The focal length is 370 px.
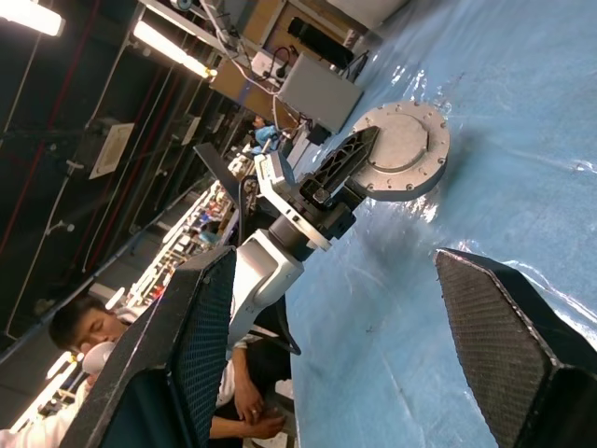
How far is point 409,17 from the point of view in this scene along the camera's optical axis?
80.1cm

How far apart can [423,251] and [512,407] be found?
240 millimetres

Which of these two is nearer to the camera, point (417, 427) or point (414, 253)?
point (417, 427)

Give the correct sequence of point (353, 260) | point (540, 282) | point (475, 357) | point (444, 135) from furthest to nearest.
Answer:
point (353, 260)
point (444, 135)
point (540, 282)
point (475, 357)

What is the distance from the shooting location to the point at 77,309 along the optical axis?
41.35 inches

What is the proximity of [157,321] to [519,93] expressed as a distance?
0.328m

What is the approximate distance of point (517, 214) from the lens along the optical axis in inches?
8.99

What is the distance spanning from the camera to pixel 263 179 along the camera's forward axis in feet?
1.100

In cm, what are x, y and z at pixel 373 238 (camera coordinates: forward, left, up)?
(39.6, -8.6, -1.4)

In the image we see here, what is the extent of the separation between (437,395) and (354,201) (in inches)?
6.65

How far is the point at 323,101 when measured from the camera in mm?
822

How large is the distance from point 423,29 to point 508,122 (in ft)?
1.494

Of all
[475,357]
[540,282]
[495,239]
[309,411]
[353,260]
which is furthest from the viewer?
[353,260]

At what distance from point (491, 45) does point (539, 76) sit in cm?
12.2

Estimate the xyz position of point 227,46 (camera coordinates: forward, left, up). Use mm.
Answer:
(1086, 195, 530)

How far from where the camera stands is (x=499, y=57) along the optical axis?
34.9 cm

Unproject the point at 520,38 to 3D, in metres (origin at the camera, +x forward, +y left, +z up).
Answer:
(0.333, -0.207, 0.170)

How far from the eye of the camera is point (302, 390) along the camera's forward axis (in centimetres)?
36.8

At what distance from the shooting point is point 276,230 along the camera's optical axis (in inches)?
13.31

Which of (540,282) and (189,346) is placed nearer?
(189,346)

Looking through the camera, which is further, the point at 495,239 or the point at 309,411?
the point at 309,411

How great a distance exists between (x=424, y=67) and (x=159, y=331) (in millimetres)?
572

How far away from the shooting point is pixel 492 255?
0.229 metres
